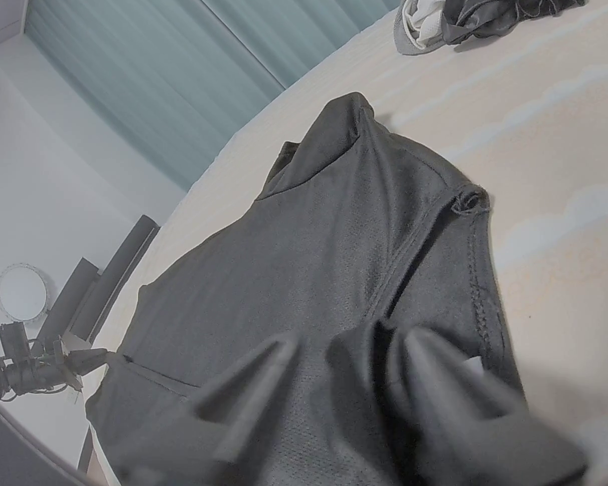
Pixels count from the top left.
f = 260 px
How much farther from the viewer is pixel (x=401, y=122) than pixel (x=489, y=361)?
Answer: about 12.7 cm
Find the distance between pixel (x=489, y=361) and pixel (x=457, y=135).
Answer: about 13.4 cm
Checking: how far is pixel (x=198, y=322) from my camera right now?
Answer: about 25.3 cm
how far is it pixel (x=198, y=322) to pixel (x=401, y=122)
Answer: about 26.6 cm
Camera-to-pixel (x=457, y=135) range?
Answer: about 13.8 cm
